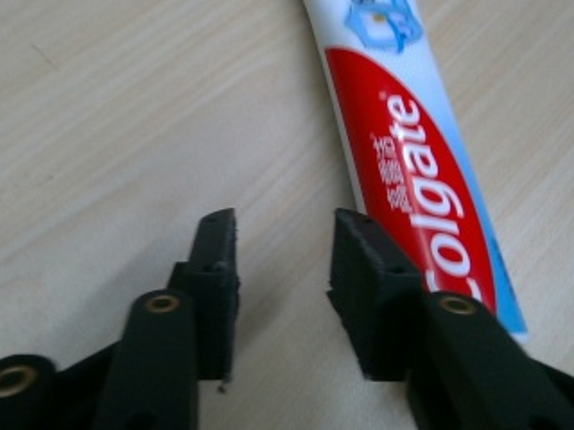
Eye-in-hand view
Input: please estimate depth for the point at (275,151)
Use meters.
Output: Looks like 0.152 meters.
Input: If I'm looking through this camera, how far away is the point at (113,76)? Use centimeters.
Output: It's about 15.3 centimeters away.
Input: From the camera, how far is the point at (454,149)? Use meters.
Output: The camera is 0.131 meters from the point at (454,149).
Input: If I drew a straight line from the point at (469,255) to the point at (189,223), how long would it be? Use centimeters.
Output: They're about 8.9 centimeters apart.
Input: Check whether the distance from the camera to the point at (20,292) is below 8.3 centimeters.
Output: Nope
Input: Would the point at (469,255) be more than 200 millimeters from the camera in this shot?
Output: Nope
